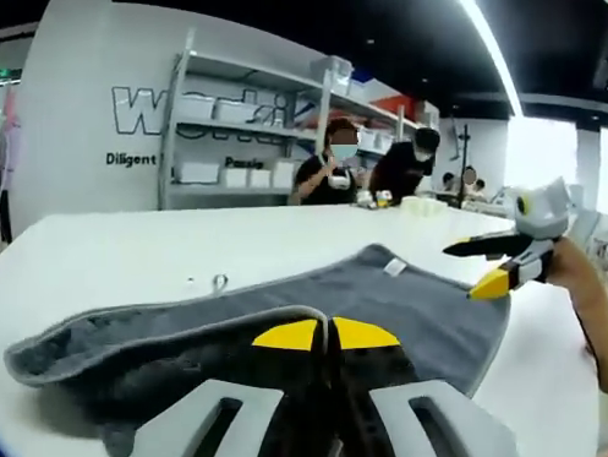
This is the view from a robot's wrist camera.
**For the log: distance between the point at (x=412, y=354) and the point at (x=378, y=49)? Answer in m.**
A string stretched from the point at (x=412, y=354) to the point at (x=378, y=49) would measure 3.87 m.

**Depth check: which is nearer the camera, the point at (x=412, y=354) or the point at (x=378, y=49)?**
Comparing the point at (x=412, y=354) with the point at (x=378, y=49), the nearer to the camera is the point at (x=412, y=354).

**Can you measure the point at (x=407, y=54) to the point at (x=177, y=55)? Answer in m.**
distance from the point at (x=407, y=54) to the point at (x=177, y=55) is roughly 3.08 m

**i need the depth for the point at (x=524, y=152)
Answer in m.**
The estimated depth of the point at (x=524, y=152) from the camera is 4.00 m.

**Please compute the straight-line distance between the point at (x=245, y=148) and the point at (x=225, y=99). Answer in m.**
Measured in 3D, the distance from the point at (x=245, y=148) to the point at (x=225, y=99) is 0.60 m.

